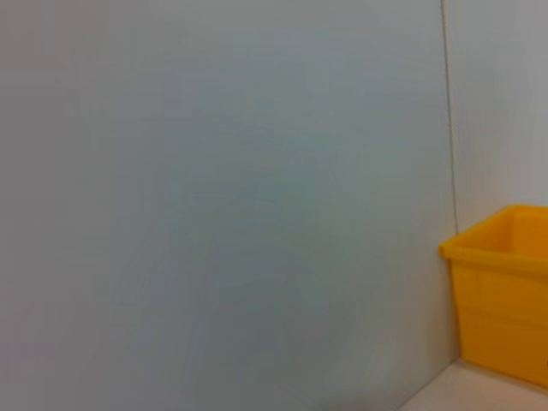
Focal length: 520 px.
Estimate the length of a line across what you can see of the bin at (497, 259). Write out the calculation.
Real span ~ 14.5 cm
Edges: (494, 216), (494, 370)
Span in the image = 370 - 216 = 154 px
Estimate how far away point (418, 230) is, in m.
0.444
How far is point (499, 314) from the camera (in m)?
0.447
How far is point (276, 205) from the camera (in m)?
0.333
